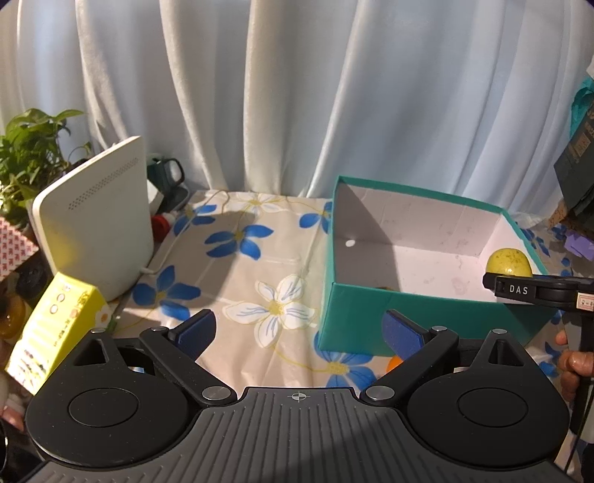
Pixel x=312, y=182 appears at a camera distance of 19.9 inches.
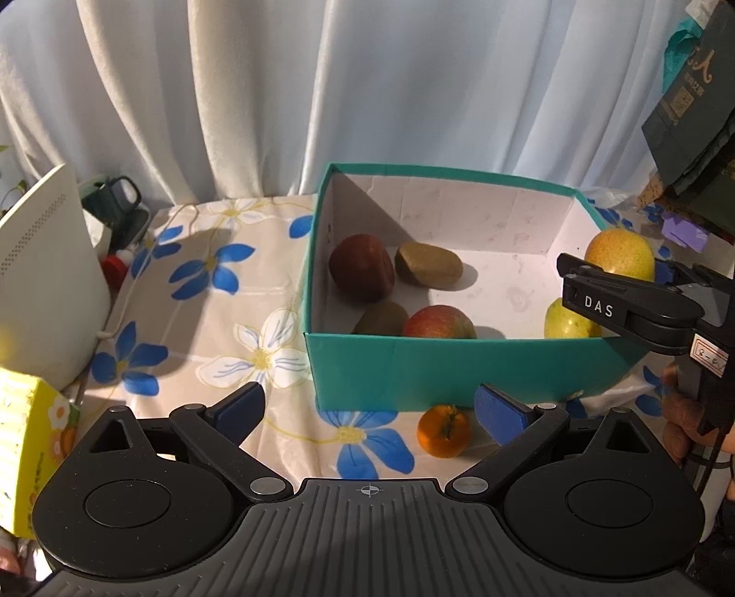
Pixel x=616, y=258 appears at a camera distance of 7.3 inches.
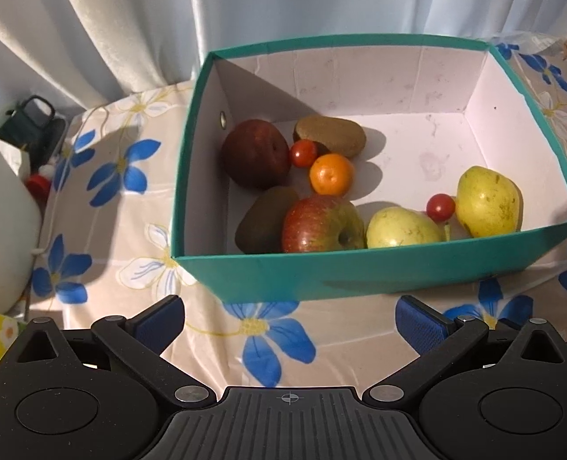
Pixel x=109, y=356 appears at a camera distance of 3.1 inches.
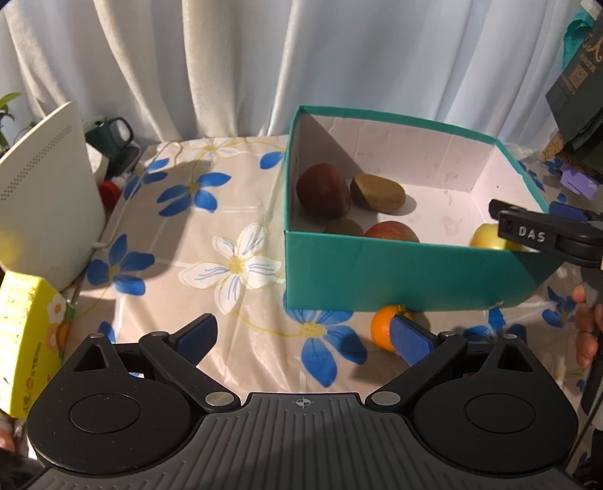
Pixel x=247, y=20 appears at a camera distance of 11.1 inches.
